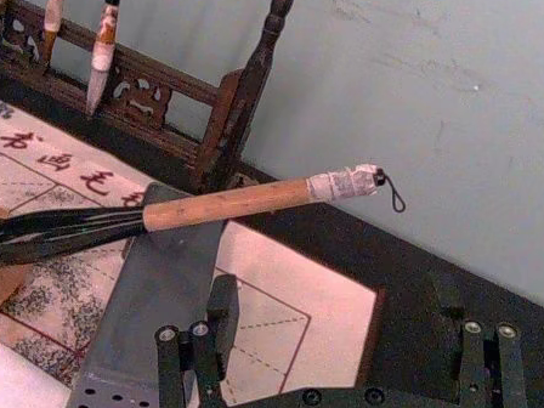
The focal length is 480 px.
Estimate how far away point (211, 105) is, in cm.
31.5
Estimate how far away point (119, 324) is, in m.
0.194
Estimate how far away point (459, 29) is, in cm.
37.2
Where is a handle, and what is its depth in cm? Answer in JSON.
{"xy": [351, 182], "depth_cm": 22.0}
